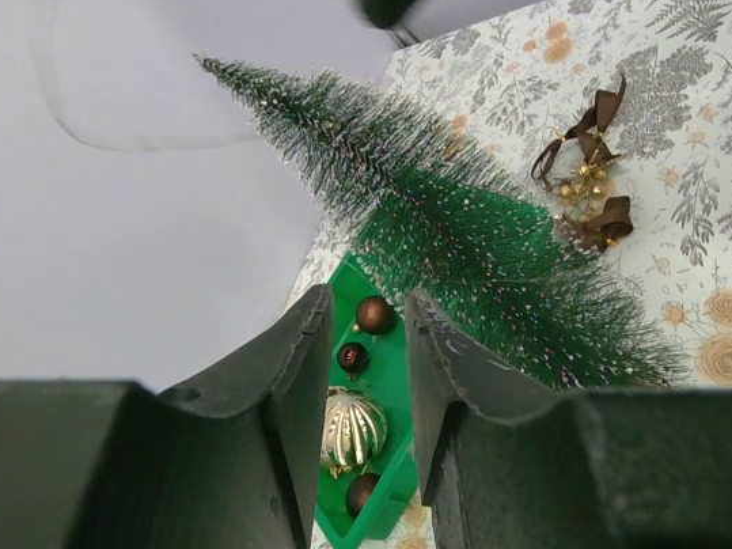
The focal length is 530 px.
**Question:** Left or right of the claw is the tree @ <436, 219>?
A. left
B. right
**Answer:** B

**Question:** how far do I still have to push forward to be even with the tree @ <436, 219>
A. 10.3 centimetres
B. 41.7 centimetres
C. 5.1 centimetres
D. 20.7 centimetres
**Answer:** A

